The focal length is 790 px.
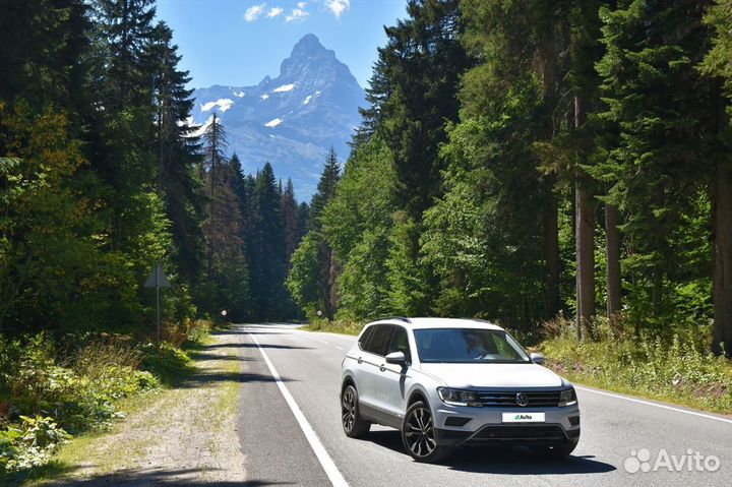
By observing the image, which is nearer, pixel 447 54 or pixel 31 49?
pixel 31 49

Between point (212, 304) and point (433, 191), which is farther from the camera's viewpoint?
point (212, 304)

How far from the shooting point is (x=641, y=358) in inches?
770

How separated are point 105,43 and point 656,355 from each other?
103ft

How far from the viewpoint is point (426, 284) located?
43.0 m

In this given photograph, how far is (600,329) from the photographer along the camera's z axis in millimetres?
22984

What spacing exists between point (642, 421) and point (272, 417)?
19.6ft

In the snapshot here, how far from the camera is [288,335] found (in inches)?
2275

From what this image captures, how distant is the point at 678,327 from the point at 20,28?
65.4ft

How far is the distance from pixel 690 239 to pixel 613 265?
276cm

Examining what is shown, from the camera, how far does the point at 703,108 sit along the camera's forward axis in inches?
694

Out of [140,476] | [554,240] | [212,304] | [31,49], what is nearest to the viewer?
[140,476]

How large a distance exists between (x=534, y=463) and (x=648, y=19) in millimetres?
12914

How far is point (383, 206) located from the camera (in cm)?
5834

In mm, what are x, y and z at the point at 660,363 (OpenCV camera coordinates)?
(6784, 2765, 18203)

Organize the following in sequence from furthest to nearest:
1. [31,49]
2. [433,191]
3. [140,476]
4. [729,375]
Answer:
[433,191] → [31,49] → [729,375] → [140,476]

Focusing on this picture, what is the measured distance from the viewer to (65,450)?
1065 cm

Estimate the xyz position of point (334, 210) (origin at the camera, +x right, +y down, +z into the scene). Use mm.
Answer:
(-3075, -3226, 78312)

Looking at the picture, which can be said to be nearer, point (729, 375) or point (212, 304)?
point (729, 375)

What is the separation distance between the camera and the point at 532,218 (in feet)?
101

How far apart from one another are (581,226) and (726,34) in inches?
429

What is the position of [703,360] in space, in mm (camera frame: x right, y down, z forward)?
(7228, 2508, 16938)

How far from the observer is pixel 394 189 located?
4519 cm
